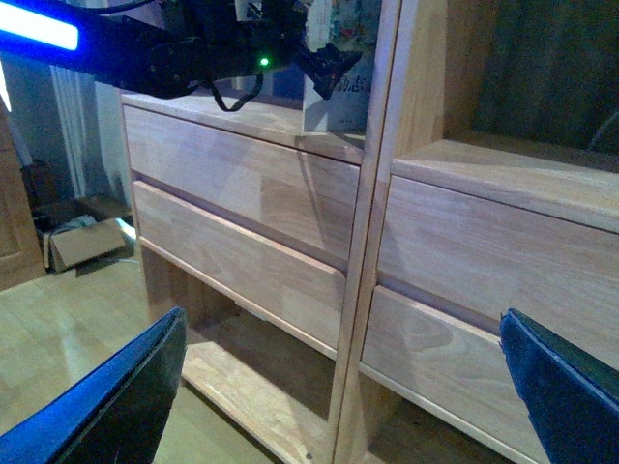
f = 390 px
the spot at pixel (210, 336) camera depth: 1.144 meters
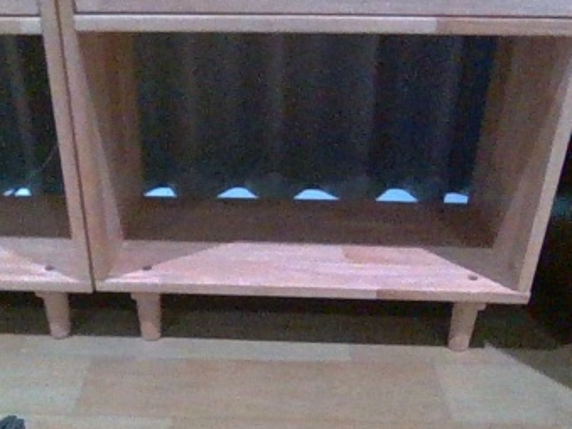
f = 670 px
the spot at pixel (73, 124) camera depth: 0.831 meters
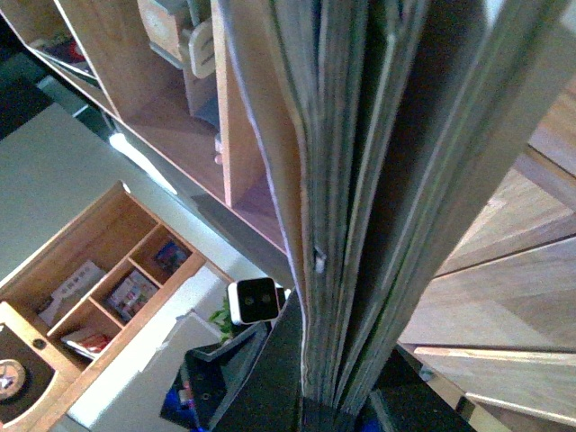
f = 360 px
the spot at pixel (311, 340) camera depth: 0.068 meters
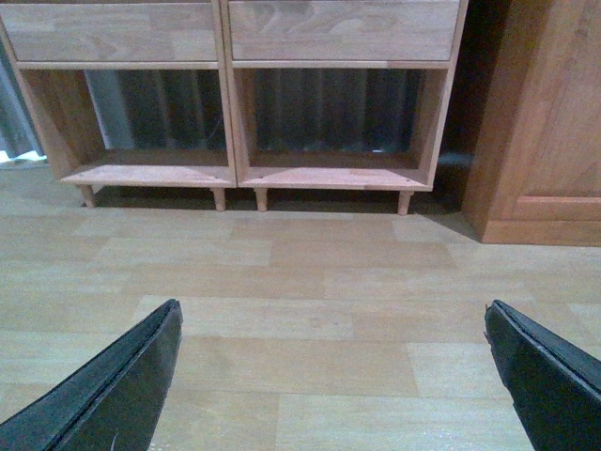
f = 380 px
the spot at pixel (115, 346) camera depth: 0.080 meters
